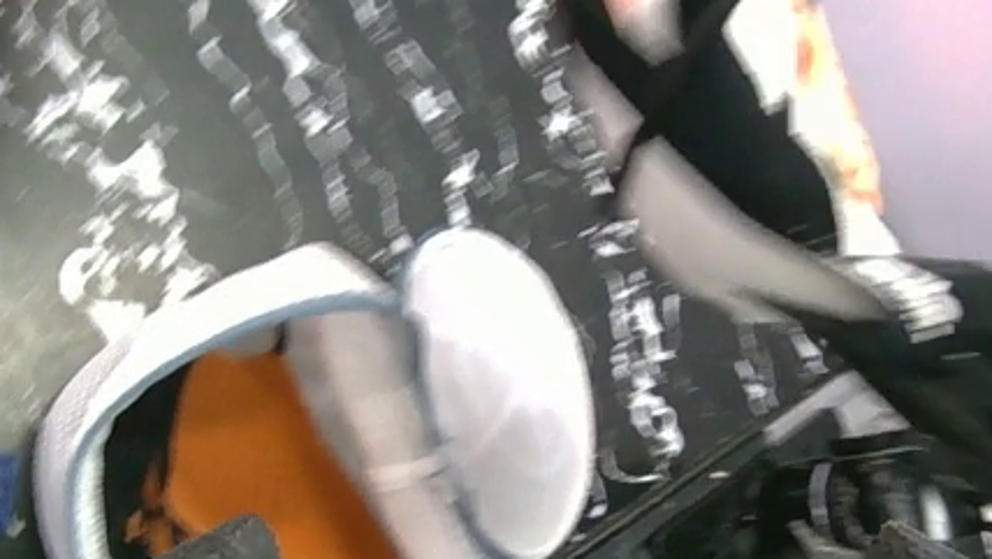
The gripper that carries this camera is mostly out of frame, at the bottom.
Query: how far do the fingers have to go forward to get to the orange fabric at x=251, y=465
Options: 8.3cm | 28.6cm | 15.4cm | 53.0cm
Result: 15.4cm
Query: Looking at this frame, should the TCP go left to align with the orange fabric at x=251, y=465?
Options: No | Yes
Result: Yes
